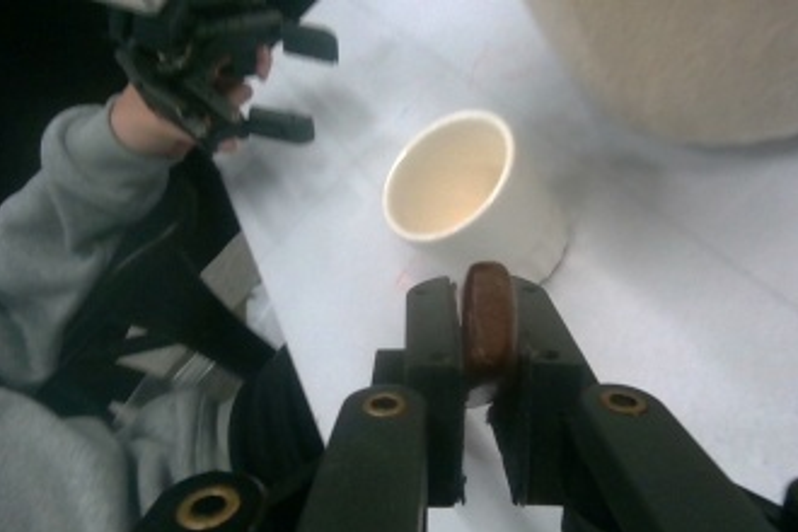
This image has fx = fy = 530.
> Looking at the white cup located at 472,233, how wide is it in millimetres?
approx. 52 mm
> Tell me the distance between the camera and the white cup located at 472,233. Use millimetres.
approx. 203 mm
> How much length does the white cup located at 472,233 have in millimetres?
approx. 86 mm
